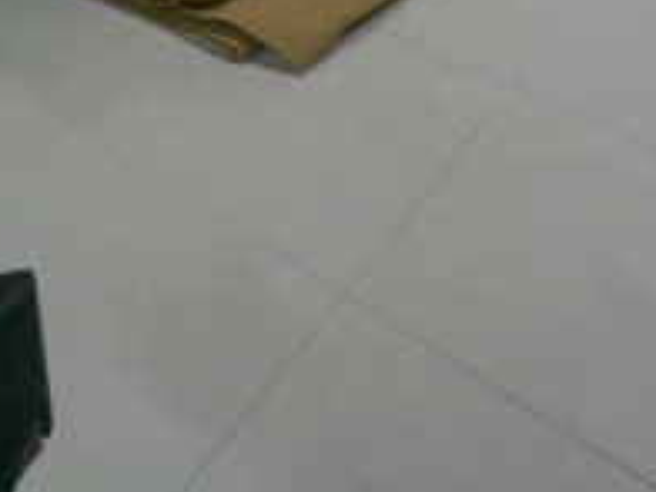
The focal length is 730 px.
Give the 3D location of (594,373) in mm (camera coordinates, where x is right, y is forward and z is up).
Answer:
(68, 185, -33)

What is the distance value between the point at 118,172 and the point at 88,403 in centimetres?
7.8

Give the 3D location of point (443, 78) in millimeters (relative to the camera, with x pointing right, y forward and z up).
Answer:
(39, 244, 56)

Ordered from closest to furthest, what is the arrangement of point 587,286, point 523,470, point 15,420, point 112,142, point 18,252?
point 15,420, point 523,470, point 587,286, point 18,252, point 112,142

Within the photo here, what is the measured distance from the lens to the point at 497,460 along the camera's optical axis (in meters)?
0.176

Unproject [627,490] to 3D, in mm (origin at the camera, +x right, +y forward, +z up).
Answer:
(70, 169, -57)

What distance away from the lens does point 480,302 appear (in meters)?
0.199

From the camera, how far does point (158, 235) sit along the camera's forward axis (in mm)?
220

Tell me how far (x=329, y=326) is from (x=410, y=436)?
0.037 metres

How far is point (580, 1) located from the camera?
258mm

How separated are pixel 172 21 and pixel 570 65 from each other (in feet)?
0.466

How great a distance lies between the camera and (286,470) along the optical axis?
7.04 inches

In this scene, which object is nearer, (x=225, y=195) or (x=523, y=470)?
(x=523, y=470)

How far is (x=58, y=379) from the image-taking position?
0.197 metres

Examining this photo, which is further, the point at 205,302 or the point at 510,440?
the point at 205,302

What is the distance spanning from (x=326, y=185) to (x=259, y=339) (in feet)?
0.179

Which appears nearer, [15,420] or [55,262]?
[15,420]

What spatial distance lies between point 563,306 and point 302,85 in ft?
0.373

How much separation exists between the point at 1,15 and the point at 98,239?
122mm

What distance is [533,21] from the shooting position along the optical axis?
10.02 inches

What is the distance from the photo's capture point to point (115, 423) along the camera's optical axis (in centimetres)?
18.9

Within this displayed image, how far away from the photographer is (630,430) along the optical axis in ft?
0.580

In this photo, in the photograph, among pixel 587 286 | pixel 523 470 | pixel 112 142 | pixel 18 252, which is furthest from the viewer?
pixel 112 142
